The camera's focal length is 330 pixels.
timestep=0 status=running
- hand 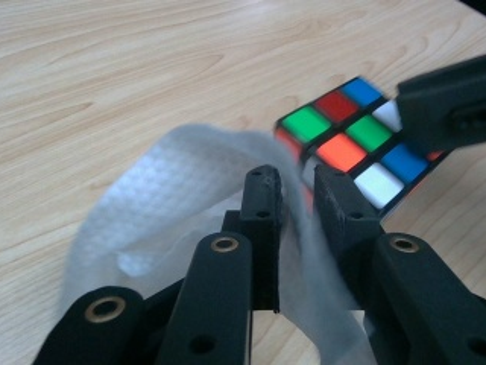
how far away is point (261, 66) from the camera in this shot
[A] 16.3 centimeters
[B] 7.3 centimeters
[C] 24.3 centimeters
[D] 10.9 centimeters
C
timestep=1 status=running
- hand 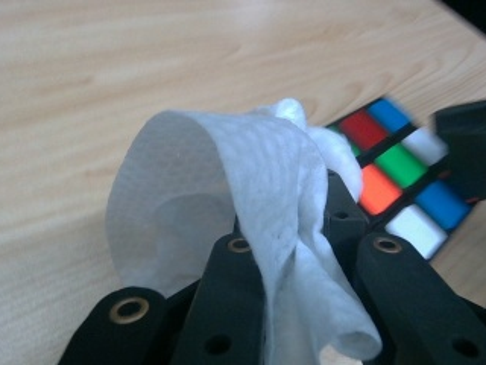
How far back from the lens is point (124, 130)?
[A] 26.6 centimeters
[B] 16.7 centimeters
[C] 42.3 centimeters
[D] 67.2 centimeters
B
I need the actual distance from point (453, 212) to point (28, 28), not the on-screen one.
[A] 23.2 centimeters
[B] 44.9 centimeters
A
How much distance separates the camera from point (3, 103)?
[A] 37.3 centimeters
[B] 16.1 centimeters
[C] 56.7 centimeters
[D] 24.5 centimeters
B
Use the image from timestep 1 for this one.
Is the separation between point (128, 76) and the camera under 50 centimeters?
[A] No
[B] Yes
B
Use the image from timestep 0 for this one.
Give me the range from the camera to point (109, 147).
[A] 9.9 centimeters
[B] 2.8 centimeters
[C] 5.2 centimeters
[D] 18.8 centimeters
D
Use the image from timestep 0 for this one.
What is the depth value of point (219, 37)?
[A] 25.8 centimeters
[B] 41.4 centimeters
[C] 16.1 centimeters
A
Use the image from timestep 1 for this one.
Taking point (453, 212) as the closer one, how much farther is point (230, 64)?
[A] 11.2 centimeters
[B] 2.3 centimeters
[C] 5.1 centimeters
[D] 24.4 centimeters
A
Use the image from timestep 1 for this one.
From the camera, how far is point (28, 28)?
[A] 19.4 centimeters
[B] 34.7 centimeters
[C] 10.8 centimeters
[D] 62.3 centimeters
A
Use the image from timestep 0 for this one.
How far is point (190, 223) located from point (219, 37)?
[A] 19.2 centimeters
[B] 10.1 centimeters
A
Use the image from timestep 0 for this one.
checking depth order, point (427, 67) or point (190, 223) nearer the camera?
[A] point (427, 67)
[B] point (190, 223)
B
